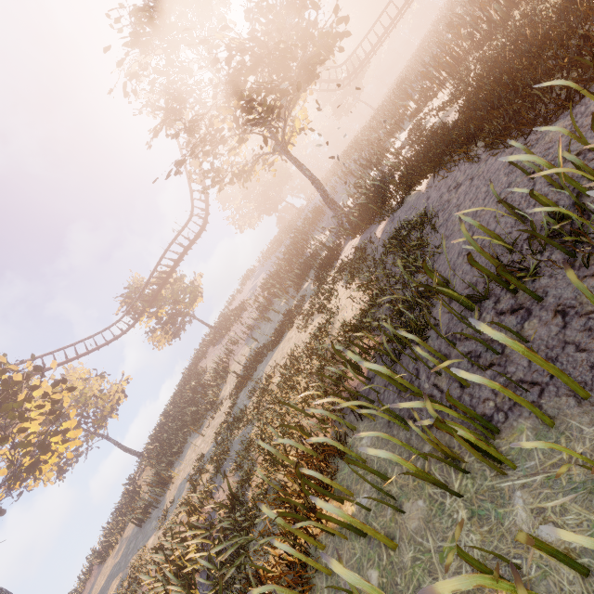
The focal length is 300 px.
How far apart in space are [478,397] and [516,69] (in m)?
9.01

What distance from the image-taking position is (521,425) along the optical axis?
2.70 meters

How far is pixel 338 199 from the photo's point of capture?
25.1 metres

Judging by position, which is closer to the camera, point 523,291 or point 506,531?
point 506,531

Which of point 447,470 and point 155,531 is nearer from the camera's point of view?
point 447,470

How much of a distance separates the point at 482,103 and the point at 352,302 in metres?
6.41

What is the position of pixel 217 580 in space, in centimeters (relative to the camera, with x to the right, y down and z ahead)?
(-172, 615, 644)

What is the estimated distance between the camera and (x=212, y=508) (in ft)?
30.2

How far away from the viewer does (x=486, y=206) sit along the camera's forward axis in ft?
18.1

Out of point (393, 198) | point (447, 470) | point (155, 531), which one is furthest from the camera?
point (155, 531)

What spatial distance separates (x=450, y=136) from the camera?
9.30m

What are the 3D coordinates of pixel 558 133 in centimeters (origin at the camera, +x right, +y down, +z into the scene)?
(426, -267, 485)

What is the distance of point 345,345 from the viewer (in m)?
7.38

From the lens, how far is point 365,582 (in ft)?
7.14

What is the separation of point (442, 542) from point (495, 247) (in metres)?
3.95

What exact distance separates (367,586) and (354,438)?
289 centimetres

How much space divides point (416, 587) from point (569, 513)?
1.53 m

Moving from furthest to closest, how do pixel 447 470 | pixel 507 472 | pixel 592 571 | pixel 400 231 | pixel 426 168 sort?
pixel 426 168 → pixel 400 231 → pixel 447 470 → pixel 507 472 → pixel 592 571

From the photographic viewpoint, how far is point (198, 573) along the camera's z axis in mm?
7664

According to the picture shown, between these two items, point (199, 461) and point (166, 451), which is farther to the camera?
point (166, 451)

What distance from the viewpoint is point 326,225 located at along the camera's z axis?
23.1 m

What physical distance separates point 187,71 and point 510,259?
17692mm

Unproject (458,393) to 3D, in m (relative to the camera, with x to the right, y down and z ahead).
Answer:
(1.94, 1.16, 3.57)
